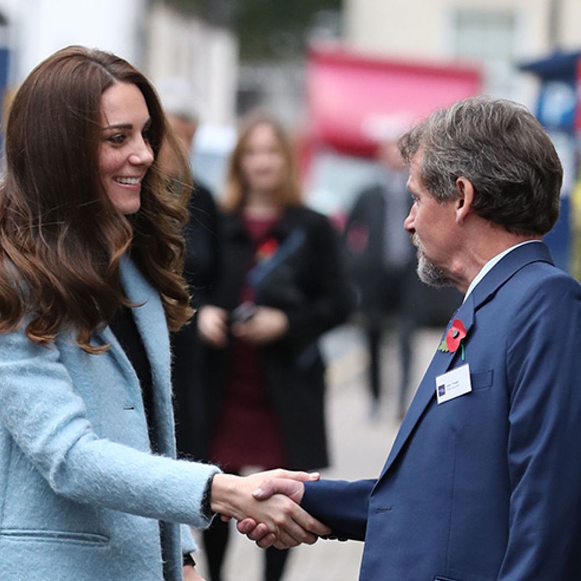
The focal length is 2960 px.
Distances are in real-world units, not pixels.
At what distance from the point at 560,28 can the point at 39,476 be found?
42.9 meters

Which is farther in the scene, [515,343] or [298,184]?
[298,184]

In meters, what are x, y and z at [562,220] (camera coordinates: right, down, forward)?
(1.50, -0.39, 16.31)

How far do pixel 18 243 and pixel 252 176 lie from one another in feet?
21.3

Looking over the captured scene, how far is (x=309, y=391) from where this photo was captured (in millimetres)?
11609

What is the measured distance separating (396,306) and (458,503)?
17.0 m

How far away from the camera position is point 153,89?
20.6ft

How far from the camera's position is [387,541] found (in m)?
5.56

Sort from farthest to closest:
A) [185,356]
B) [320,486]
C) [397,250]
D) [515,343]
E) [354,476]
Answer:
[397,250]
[354,476]
[185,356]
[320,486]
[515,343]

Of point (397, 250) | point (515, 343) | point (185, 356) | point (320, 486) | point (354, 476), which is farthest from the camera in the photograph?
point (397, 250)

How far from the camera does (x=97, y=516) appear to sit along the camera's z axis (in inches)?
225

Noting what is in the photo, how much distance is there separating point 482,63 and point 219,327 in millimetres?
38895

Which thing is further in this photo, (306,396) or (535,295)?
(306,396)

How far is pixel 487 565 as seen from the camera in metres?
5.19

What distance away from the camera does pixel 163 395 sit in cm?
614

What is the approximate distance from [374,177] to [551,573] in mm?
33039

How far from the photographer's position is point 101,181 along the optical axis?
5895 mm

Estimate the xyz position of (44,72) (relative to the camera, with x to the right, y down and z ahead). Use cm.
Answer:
(-48, -43, 584)

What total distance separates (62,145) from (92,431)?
57cm

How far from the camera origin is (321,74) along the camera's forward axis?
3806 cm

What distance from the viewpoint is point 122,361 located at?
5.86 m

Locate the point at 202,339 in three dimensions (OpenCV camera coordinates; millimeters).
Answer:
(-342, 190, 11445)

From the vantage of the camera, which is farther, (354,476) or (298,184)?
(354,476)
